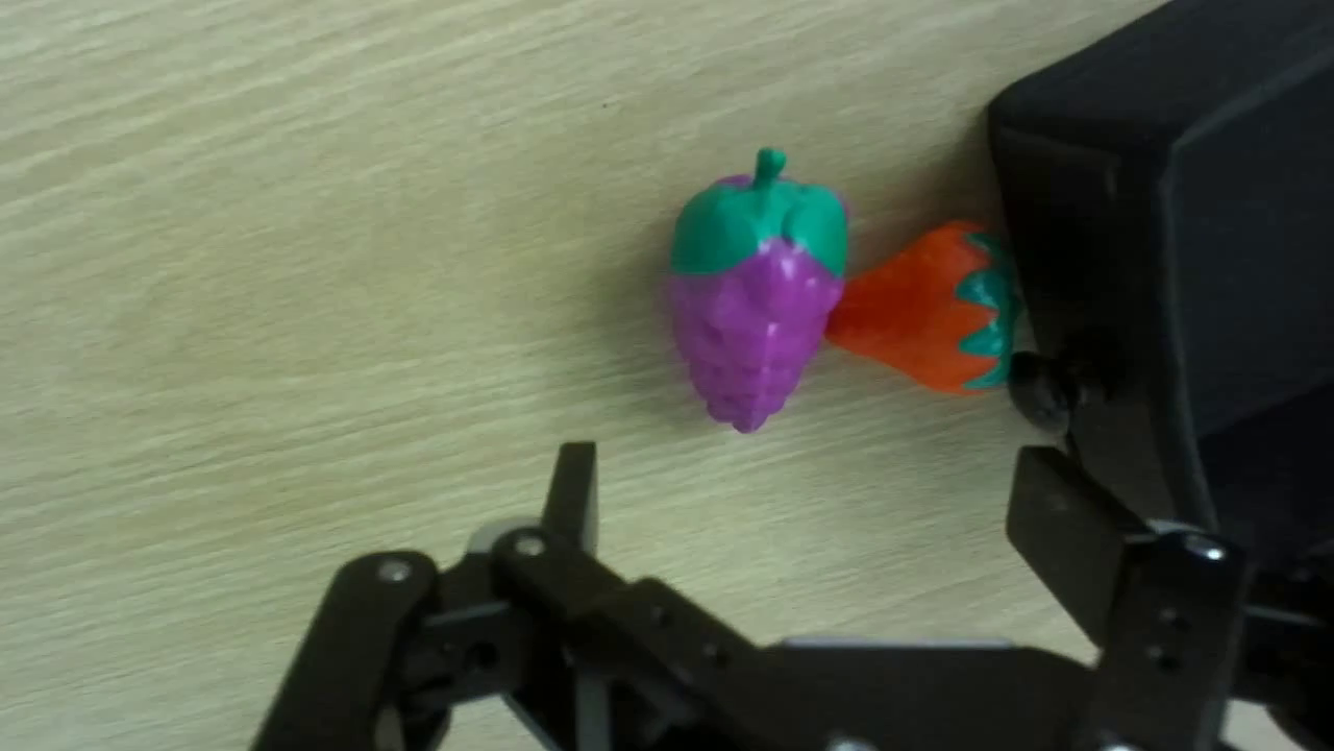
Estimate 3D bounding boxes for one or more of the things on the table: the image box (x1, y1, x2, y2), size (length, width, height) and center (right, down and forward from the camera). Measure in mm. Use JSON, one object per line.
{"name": "purple toy grapes", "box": [670, 238, 843, 433], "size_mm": [54, 37, 45], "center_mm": [16, -15, 202]}

